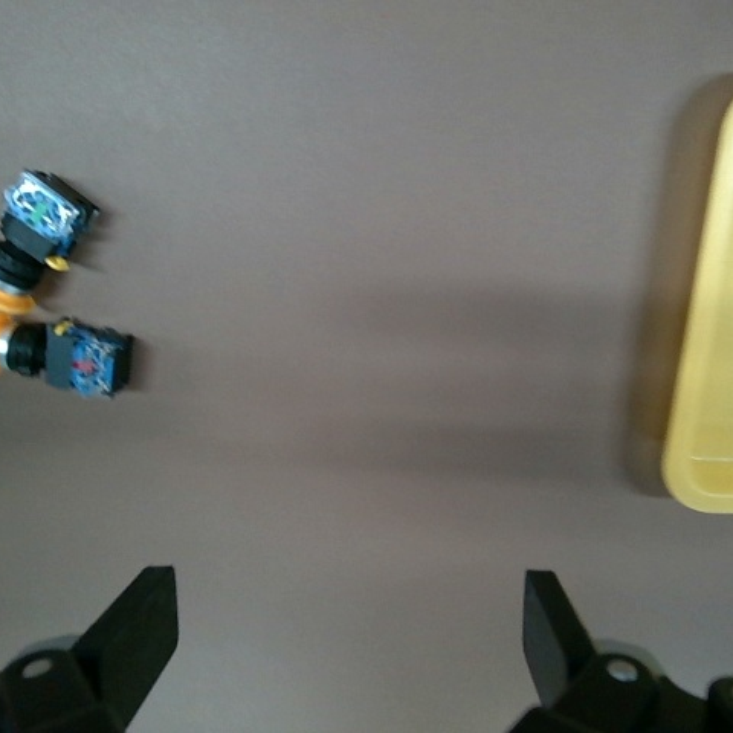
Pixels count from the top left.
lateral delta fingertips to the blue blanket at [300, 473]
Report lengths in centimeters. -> I can't spot any blue blanket.
